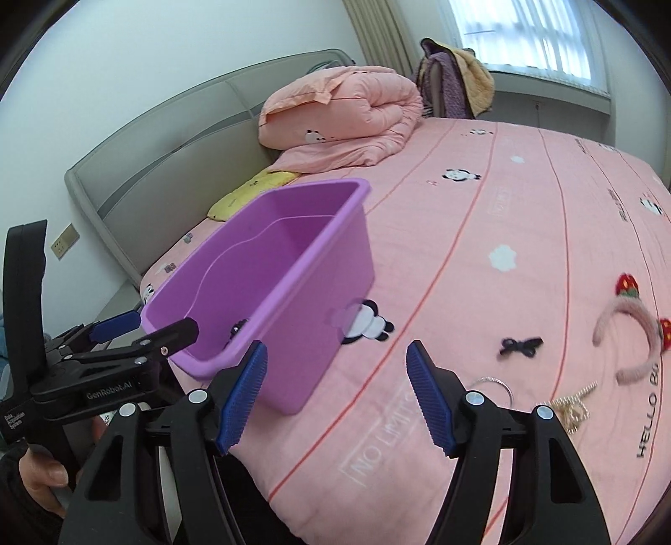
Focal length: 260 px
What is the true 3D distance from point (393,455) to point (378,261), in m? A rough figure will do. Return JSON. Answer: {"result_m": 0.37}
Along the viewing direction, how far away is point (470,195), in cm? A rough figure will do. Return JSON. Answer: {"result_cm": 60}
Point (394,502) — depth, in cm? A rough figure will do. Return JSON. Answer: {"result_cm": 21}
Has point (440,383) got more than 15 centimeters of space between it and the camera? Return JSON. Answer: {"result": false}
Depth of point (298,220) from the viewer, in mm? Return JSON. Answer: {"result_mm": 509}
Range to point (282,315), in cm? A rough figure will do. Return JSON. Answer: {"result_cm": 26}
